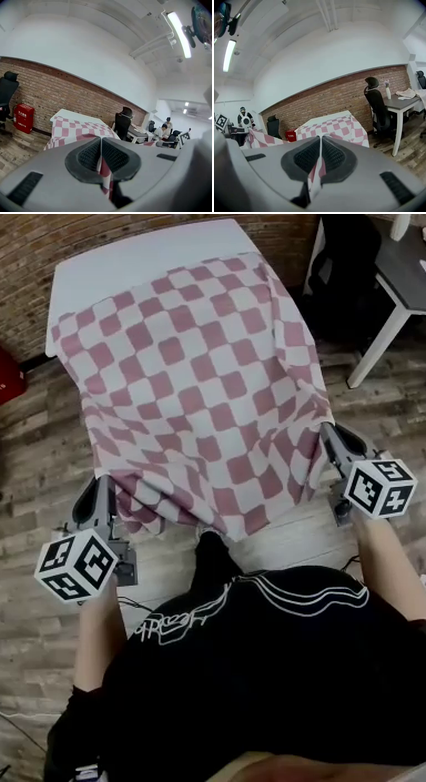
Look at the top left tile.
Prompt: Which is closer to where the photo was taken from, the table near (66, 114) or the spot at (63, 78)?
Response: the table near (66, 114)

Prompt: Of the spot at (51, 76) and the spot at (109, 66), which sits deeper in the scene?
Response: the spot at (109, 66)

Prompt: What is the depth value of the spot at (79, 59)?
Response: roughly 39.9 in

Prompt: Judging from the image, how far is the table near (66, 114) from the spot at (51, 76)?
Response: roughly 35.3 in

